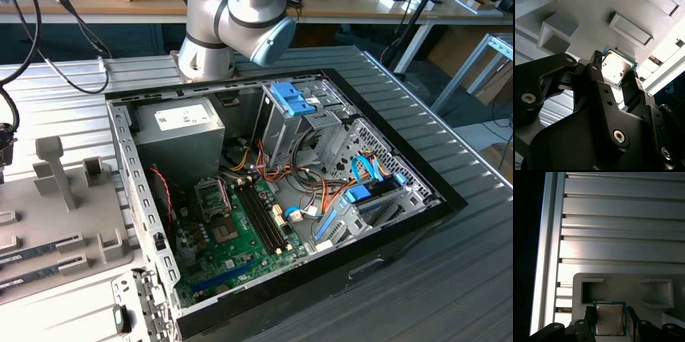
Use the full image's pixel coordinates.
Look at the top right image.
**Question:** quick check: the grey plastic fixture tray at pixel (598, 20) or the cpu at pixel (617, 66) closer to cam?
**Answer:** The cpu.

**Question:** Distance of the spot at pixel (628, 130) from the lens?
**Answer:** 3.1 inches.

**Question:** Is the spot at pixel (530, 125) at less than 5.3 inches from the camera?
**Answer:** Yes.

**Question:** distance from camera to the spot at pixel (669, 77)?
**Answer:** 9.1 inches.

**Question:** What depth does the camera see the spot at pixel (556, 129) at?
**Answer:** 2.5 inches.

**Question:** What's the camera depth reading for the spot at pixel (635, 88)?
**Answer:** 5.3 inches.

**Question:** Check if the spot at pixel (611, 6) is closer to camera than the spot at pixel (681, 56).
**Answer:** Yes.

